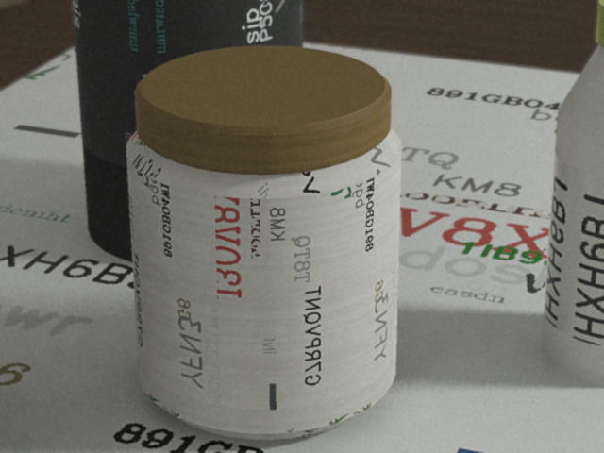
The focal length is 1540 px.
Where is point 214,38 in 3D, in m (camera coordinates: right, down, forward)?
(-0.032, -0.068, 0.555)

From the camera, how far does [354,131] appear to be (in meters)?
0.45

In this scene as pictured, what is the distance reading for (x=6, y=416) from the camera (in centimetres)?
49.5

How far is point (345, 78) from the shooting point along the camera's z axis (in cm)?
47.5

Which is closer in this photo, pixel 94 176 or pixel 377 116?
pixel 377 116

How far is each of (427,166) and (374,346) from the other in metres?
0.22

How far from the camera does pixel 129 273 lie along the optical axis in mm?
589

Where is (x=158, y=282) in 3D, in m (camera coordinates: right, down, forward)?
(-0.044, 0.017, 0.468)

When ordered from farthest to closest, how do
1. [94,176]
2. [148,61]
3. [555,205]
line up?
[94,176]
[148,61]
[555,205]

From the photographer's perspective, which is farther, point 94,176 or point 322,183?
point 94,176

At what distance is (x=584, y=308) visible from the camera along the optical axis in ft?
1.65

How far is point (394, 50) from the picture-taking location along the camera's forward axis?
3360mm

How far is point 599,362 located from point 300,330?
11.0 centimetres

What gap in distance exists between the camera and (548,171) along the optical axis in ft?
2.23

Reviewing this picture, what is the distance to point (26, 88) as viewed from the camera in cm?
78.3

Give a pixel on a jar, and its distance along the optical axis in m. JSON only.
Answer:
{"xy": [265, 239], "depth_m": 0.446}

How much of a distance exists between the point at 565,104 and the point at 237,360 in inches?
5.30

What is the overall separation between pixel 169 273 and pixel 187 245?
13 millimetres
